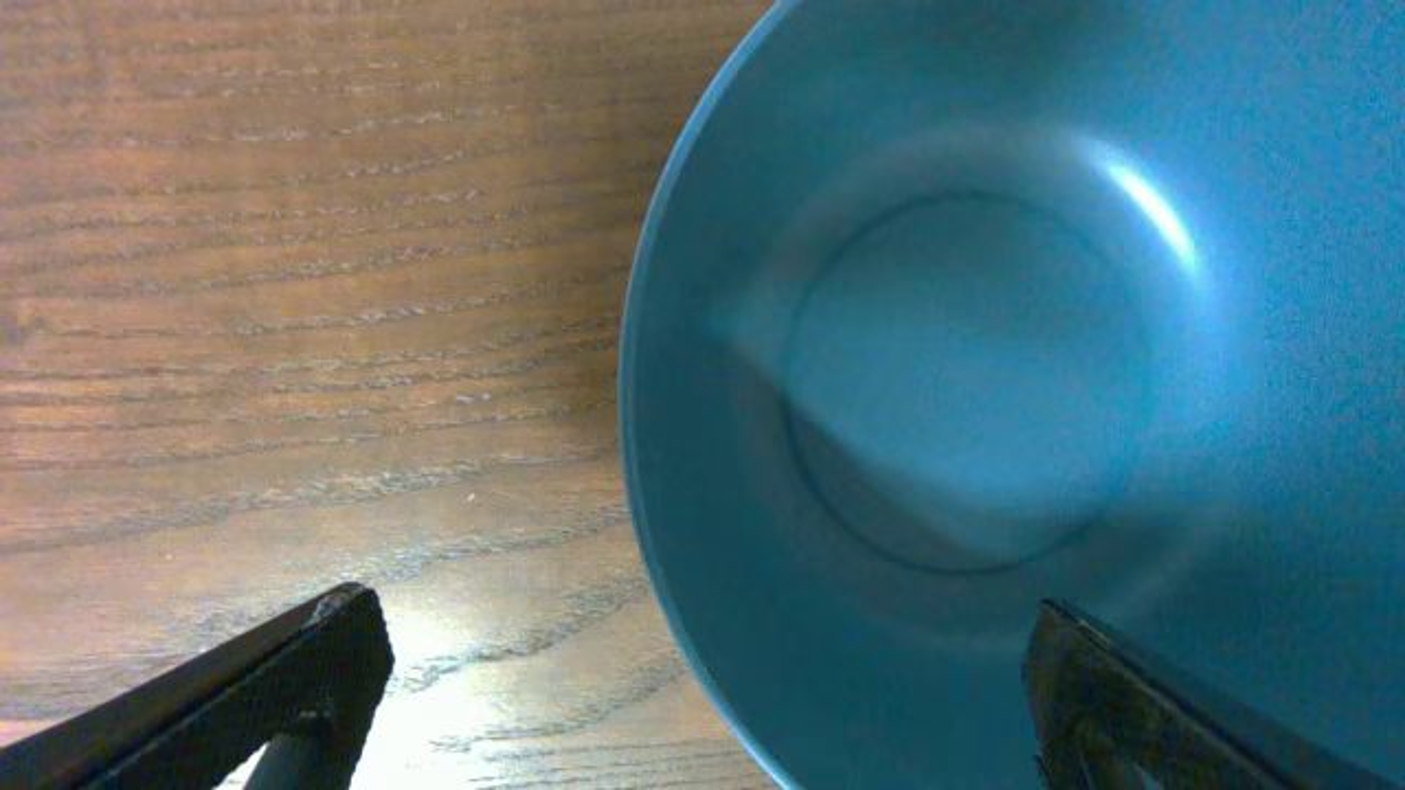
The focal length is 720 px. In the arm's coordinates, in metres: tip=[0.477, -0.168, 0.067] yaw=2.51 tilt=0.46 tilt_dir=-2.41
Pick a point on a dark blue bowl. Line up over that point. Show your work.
Dark blue bowl: pixel (1013, 380)
Where the gripper would land: (687, 626)
Error right in the image ≈ 0.085 m
Error up in the image ≈ 0.039 m
Image right, in the arm's axes = (cos(yaw), sin(yaw)) = (cos(2.51), sin(2.51)) = (-0.807, 0.590)
Image up, in the arm's axes = (-sin(yaw), cos(yaw)) = (-0.590, -0.807)
Move = error right × image right + error up × image up = 0.085 × (-0.807, 0.590) + 0.039 × (-0.590, -0.807) = (-0.092, 0.019) m
Target = tip + move = (0.477, -0.168) + (-0.092, 0.019) = (0.385, -0.149) m
Length of the move = √((-0.092)² + 0.019²) = 0.094 m
Lined up before moving (within 0.02 m)? 0.094 ≥ 0.02, so no
